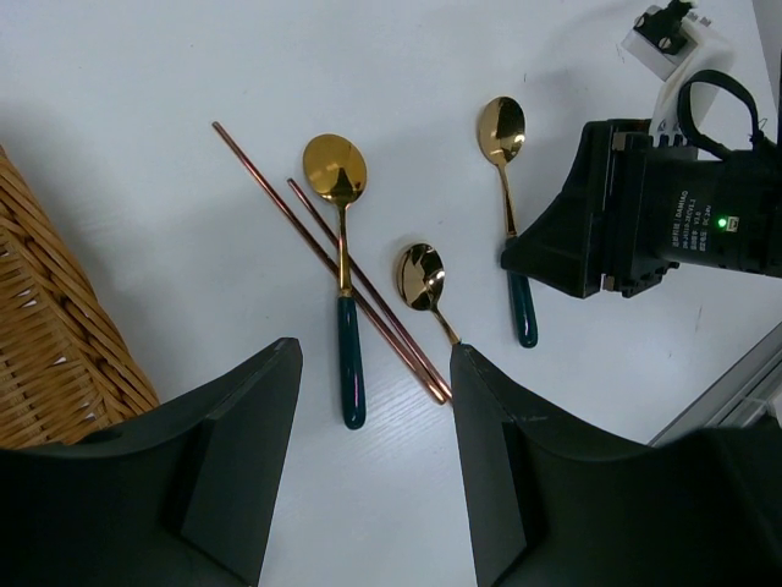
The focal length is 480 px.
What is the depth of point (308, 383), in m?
0.30
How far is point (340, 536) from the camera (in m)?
0.31
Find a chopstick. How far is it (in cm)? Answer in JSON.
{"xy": [413, 361], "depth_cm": 32.7}
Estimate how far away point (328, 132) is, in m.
0.30
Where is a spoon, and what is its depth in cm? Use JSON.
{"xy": [335, 168], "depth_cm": 29.7}
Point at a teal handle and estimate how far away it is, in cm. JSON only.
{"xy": [351, 369], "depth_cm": 29.7}
